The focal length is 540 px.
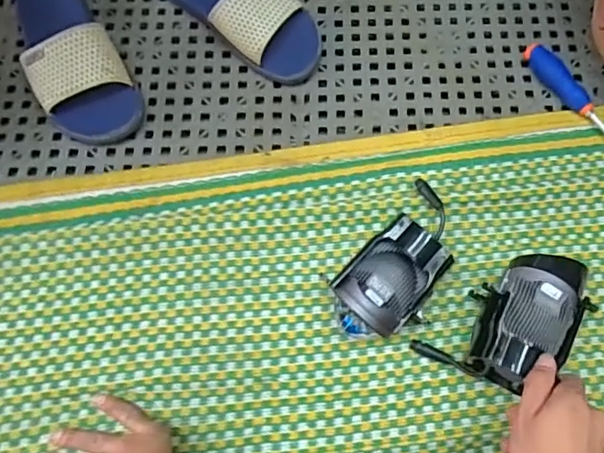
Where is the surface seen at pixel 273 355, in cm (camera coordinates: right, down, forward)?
(-2.8, 13.9, 60.1)

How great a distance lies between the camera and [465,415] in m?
0.558

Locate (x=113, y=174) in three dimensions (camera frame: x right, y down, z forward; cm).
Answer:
(-22.4, -6.5, 67.8)

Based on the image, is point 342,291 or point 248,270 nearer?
point 342,291

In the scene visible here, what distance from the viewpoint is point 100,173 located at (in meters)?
0.681

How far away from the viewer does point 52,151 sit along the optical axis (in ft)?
2.270

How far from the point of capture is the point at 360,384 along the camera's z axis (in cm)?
58.3

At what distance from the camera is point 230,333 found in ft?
2.005

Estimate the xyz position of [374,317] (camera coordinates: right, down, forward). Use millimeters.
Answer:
(74, 90, 535)

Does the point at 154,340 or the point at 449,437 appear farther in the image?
the point at 154,340

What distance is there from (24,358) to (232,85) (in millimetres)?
386

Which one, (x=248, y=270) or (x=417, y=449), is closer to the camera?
(x=417, y=449)

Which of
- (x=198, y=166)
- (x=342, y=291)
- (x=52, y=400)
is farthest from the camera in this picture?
(x=198, y=166)

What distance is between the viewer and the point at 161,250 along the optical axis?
0.637 m

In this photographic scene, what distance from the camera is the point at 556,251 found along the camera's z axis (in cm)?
59.3

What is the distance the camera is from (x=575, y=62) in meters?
0.660

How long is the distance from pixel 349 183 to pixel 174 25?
32.3 centimetres

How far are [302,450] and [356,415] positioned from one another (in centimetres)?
6.5

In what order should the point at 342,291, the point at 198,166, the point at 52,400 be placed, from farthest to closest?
1. the point at 198,166
2. the point at 52,400
3. the point at 342,291

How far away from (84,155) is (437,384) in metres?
0.493

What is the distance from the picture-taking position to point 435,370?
1.889 feet

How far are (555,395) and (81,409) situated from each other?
18.46 inches

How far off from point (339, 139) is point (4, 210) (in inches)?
15.69
